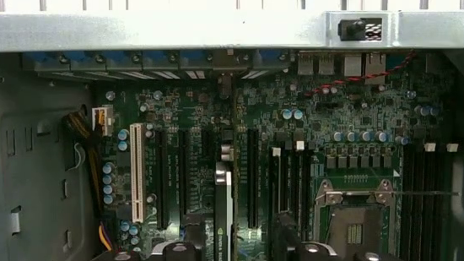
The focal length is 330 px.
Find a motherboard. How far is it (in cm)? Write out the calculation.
Position in the image: (213, 154)
Opposite edges: (104, 208), (439, 158)
Size in the image = √((439 − 104)² + (208 − 158)²) = 339 px
Real size ≈ 31.0 cm
Distance = focal length × real size ÷ size in the image = 330 × 31.0 ÷ 339 = 30.2 cm
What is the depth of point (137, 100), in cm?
29.5
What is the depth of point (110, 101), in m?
0.295
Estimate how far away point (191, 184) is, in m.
0.301
